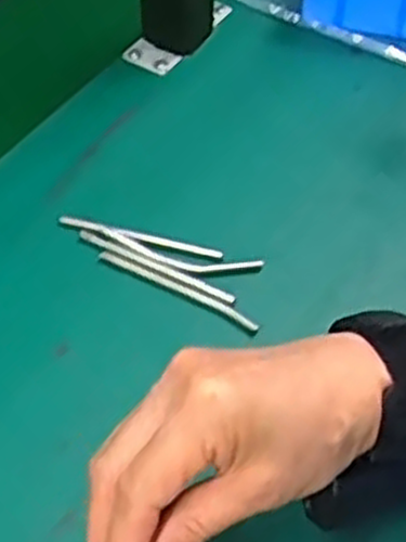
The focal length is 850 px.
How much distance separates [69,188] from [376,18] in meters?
0.28

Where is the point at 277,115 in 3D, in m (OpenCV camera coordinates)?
(0.055, -0.115, 0.617)

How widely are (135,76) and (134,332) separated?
0.22 metres

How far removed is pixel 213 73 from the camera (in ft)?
2.10

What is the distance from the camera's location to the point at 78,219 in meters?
0.54

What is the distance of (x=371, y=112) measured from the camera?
0.62 meters

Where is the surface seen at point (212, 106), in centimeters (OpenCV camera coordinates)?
(0.7, -12.1, 61.5)

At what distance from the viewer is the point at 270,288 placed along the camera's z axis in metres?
0.52

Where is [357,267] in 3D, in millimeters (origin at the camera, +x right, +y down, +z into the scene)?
(100, -3, 548)

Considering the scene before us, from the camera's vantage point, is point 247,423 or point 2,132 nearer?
point 247,423

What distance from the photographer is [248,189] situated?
1.873 ft

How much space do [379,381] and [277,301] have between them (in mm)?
164

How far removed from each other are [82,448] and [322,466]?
0.16 m

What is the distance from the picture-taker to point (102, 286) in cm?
51.6

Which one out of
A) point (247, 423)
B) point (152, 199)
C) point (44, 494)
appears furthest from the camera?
point (152, 199)

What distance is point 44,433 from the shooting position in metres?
0.47

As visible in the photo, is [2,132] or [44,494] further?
[2,132]

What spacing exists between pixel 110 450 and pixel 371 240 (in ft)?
0.92

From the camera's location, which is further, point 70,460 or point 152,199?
point 152,199

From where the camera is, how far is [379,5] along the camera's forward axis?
63.9cm

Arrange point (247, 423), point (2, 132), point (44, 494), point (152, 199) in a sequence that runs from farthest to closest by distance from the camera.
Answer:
point (2, 132) → point (152, 199) → point (44, 494) → point (247, 423)

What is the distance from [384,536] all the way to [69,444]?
6.51 inches

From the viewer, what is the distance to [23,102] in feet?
2.41
